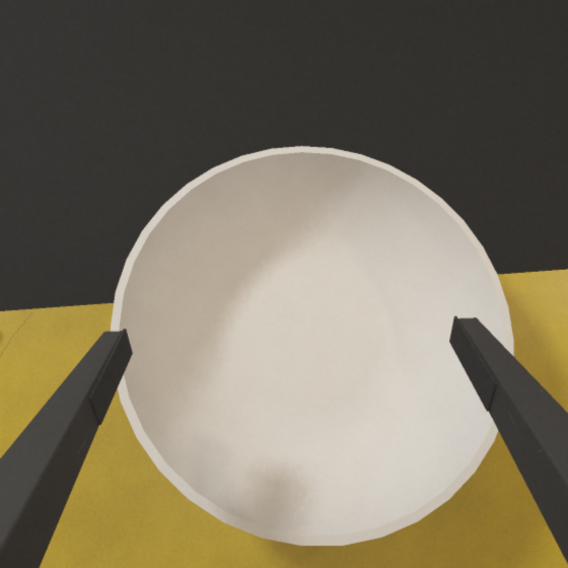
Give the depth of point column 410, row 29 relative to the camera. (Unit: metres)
about 0.262 m

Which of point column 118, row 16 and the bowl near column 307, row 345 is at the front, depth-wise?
the bowl near column 307, row 345

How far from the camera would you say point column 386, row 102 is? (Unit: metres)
about 0.242 m

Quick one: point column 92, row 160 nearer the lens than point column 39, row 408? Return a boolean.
false

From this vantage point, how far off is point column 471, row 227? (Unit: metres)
about 0.221 m

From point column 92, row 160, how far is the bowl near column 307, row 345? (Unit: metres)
about 0.138 m

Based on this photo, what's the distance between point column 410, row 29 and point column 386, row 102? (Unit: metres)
about 0.058 m

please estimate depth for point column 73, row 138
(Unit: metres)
about 0.218 m

